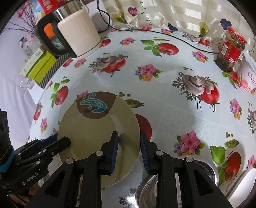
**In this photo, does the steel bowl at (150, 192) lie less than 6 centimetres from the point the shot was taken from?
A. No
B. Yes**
A.

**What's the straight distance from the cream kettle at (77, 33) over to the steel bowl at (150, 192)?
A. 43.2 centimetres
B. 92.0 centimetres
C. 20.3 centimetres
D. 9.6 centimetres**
A.

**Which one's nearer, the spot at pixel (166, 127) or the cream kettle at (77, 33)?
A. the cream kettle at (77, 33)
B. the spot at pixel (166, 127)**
B.

